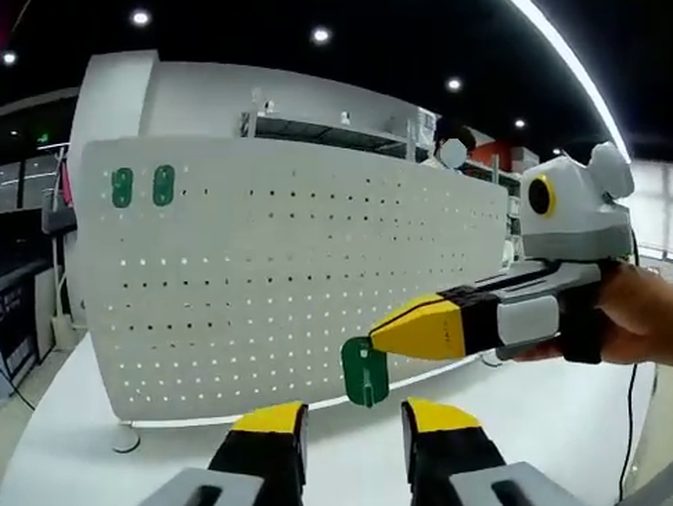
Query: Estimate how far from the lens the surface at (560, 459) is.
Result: 22.6 cm
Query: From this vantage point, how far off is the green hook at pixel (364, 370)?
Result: 14.3 cm
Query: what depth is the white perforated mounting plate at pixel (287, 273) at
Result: 35.8 cm
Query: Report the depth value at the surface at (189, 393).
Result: 31.8 cm
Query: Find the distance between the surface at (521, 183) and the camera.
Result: 17.0 cm
